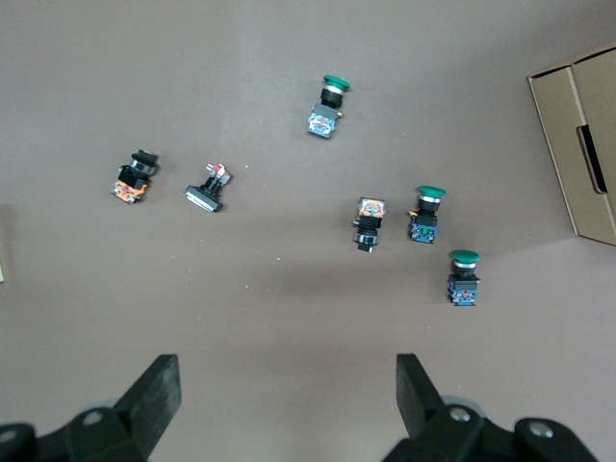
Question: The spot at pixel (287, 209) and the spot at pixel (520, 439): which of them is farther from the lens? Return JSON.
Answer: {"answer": "spot at pixel (287, 209)"}

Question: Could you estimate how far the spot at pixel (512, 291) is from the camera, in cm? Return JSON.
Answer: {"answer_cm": 56.5}

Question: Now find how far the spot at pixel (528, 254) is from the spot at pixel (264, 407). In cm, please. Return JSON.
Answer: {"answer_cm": 48.6}

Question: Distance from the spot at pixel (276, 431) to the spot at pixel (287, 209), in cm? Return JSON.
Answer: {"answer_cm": 38.3}

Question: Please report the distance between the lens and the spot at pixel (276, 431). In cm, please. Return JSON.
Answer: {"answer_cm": 63.1}

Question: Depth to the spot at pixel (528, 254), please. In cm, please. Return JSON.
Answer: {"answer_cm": 55.4}

